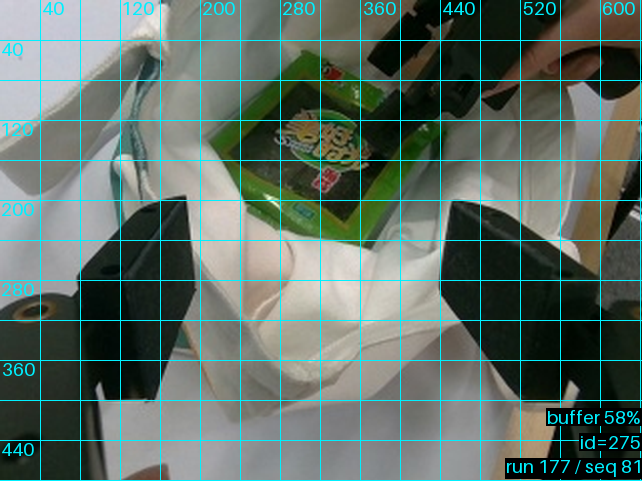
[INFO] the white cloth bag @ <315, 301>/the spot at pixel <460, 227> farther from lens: The white cloth bag @ <315, 301>.
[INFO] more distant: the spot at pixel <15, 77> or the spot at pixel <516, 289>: The spot at pixel <15, 77>.
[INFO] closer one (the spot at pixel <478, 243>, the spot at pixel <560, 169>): The spot at pixel <478, 243>.
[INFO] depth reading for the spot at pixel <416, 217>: 26.3cm.
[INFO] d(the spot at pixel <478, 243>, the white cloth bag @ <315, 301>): 10.0cm.
